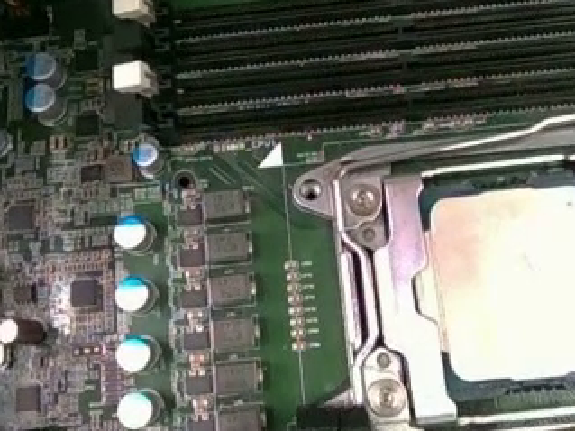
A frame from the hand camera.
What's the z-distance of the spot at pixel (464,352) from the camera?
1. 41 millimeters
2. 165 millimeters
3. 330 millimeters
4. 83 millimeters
2.
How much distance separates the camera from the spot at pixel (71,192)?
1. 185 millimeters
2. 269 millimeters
1.
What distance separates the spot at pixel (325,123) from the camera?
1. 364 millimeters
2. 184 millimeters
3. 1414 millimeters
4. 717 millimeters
2.
